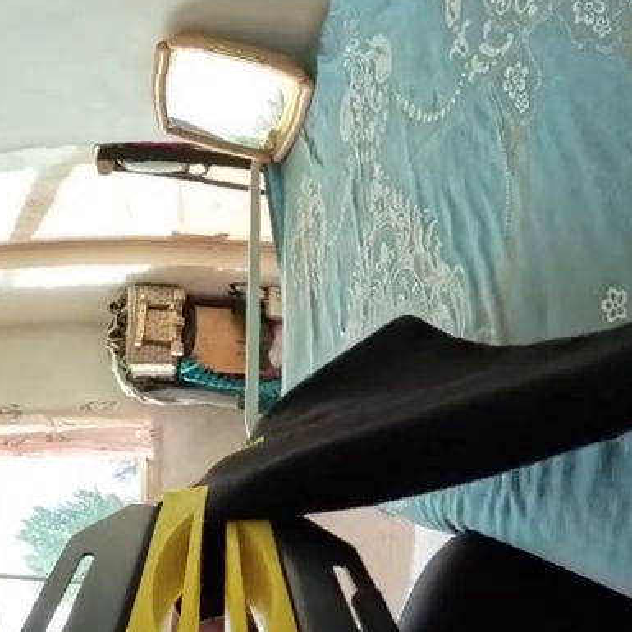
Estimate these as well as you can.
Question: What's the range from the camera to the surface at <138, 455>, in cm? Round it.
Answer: 356 centimeters from the camera.

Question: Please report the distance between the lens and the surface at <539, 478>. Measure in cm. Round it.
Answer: Approximately 40 centimeters.

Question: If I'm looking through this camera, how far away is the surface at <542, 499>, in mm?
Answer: Its depth is about 387 millimeters.

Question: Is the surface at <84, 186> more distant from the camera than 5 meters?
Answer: No.

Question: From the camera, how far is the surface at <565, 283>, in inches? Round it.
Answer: 17 inches, roughly.

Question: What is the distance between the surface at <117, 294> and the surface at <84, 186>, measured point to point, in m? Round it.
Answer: ~1.23 meters

